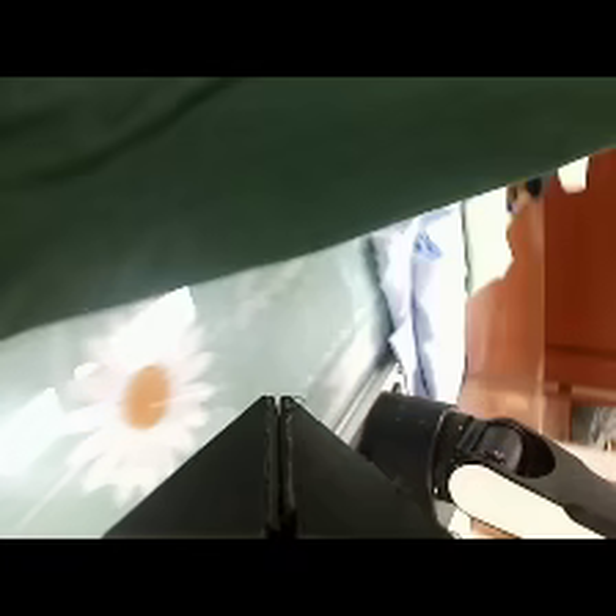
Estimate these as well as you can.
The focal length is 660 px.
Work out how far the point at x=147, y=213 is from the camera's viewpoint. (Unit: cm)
I'd estimate 36.1 centimetres.
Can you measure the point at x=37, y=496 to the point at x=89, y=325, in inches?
About 3.5 inches apart.
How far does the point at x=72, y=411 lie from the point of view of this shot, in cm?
Somewhere near 33.9 centimetres.
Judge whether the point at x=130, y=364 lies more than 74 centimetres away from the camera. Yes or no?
no
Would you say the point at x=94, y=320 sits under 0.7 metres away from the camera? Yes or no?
yes
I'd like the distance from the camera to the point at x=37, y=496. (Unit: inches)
12.8 inches, roughly.
